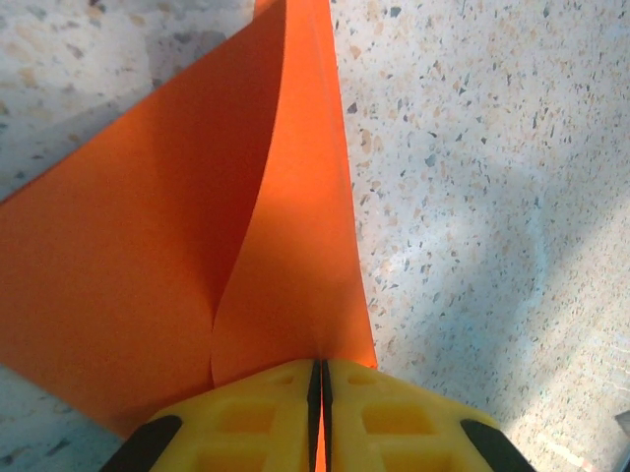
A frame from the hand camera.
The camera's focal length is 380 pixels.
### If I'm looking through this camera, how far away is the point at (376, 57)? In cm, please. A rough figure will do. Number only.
9

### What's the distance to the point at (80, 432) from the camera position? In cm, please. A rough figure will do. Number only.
6

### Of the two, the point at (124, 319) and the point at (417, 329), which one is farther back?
point at (417, 329)

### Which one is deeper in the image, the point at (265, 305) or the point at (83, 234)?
point at (265, 305)

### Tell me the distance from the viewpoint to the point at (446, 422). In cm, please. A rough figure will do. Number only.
6

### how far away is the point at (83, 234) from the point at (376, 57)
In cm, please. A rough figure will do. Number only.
7

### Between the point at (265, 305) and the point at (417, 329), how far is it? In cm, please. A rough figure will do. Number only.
6

